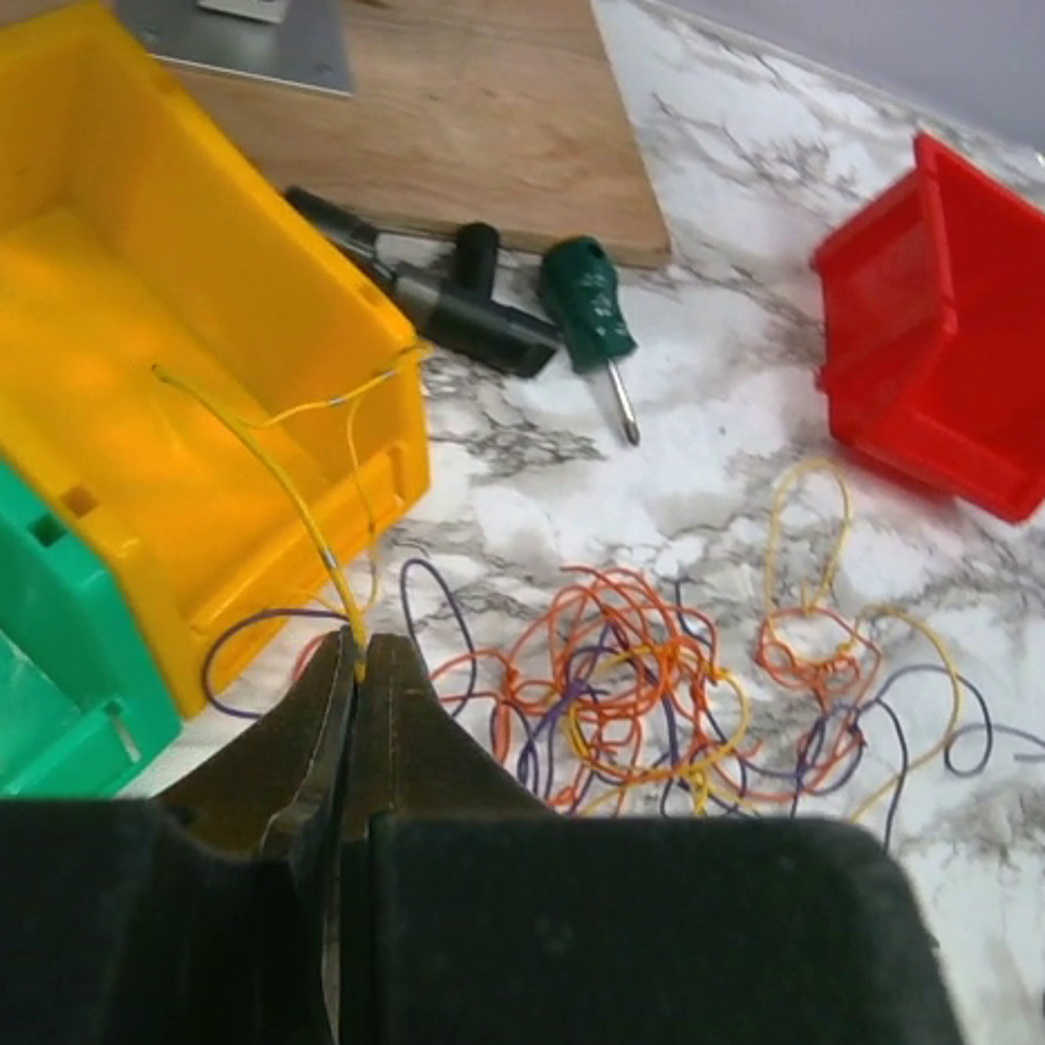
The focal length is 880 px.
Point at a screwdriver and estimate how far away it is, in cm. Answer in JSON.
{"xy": [578, 274], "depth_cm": 38.8}
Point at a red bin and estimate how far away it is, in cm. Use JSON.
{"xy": [963, 381], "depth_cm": 51.8}
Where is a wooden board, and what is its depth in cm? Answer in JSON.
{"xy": [484, 113], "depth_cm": 42.4}
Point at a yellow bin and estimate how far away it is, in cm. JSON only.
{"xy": [23, 200], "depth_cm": 29.7}
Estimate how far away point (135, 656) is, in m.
0.22
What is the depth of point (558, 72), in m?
0.46
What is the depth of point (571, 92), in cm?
45.9
